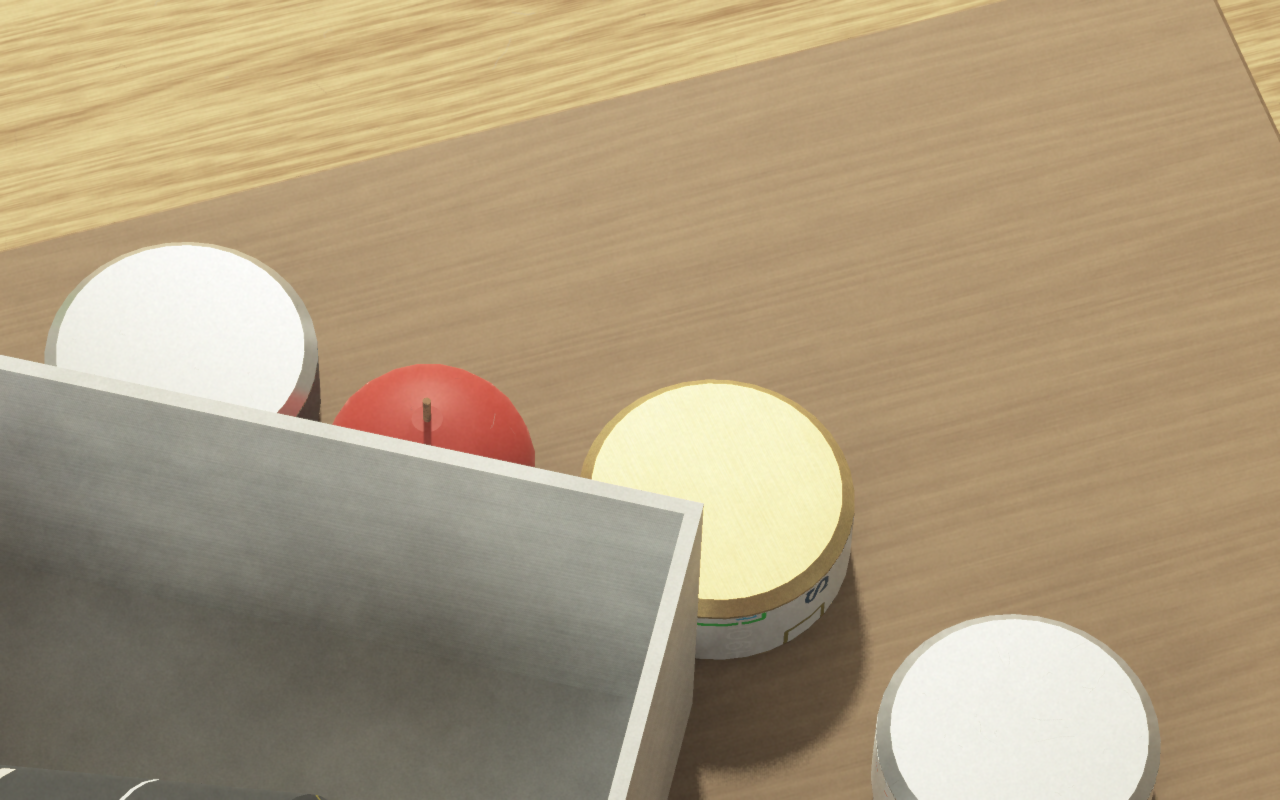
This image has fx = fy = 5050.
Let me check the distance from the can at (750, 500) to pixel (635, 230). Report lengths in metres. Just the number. 0.13
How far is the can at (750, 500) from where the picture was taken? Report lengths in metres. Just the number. 1.54
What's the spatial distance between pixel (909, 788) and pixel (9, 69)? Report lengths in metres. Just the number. 1.16
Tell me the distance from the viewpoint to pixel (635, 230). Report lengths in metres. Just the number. 1.64
